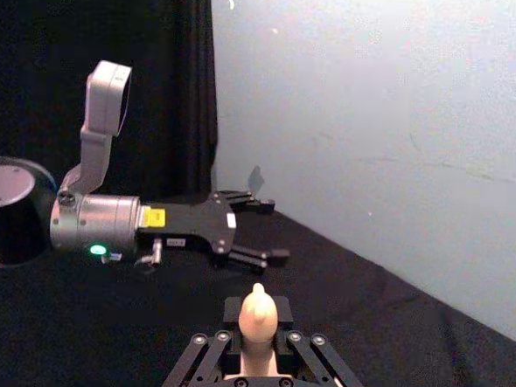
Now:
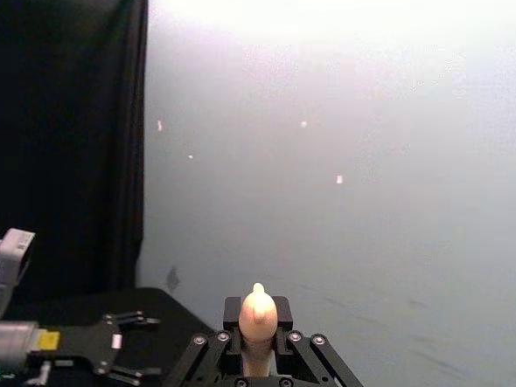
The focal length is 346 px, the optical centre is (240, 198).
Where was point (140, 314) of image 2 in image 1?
[250, 195]
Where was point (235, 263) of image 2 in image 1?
[339, 150]
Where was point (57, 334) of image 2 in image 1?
[163, 211]
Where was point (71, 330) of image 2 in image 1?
[178, 208]
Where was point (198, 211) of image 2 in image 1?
[286, 97]
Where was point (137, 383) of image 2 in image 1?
[264, 264]
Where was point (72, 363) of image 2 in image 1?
[184, 243]
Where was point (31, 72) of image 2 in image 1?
out of view
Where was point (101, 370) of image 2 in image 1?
[220, 249]
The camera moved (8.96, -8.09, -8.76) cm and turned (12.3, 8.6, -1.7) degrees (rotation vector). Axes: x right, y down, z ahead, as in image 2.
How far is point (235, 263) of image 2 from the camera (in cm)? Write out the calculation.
In image 1: (339, 150)
Lens distortion: small
With the camera's turn undone = (339, 150) rotated by (-12.3, -8.6, 1.7) degrees = (284, 227)
Shift in x = 284 - 235 = 49 px
Pixels from centre = 284 - 240 = 44 px
Depth = (focal length × move right - pixels from centre × move ahead) / shift = (346 × 8.96 - 44 × (-8.76)) / 49 = (3100.16 - (-385.44)) / 49 = 3485.6 / 49 = 71.1 cm
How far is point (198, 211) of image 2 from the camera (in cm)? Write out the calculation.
In image 1: (286, 97)
Lens distortion: small
With the camera's turn undone = (286, 97) rotated by (-12.3, -8.6, 1.7) degrees = (235, 175)
Shift in x = 235 - 198 = 37 px
Pixels from centre = 235 - 240 = -5 px
Depth = (focal length × move right - pixels from centre × move ahead) / shift = (346 × 8.96 - (-5) × (-8.76)) / 37 = (3100.16 - 43.8) / 37 = 3056.36 / 37 = 82.6 cm
